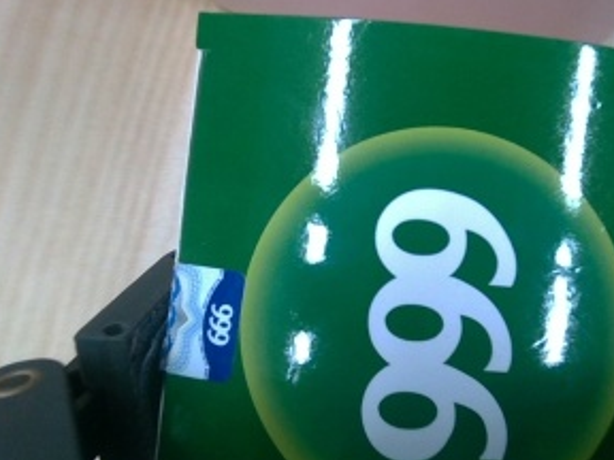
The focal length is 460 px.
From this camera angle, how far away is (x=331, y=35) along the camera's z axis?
0.241 feet

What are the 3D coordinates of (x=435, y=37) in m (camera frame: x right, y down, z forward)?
(0.021, -0.031, 0.071)

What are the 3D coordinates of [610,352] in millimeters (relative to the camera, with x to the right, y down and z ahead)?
(46, 19, 65)

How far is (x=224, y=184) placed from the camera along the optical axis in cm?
7.4

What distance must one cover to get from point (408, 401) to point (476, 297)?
0.74 inches

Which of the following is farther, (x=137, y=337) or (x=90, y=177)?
(x=90, y=177)

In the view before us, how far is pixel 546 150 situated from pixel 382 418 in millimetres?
48

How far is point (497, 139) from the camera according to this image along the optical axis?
2.74 inches

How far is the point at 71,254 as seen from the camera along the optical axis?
169 mm

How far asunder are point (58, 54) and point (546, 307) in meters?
0.186

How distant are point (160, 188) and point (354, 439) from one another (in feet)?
0.412

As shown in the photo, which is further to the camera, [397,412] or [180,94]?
[180,94]

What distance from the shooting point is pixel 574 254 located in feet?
0.219

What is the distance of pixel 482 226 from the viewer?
2.70 inches

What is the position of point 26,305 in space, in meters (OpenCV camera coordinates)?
(-0.095, 0.026, 0.168)

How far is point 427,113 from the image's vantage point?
2.79 inches

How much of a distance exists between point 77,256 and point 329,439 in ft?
0.431

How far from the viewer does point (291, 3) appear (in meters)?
0.160

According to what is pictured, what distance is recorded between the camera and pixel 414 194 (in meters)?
0.070

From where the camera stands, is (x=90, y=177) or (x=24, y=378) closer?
(x=24, y=378)
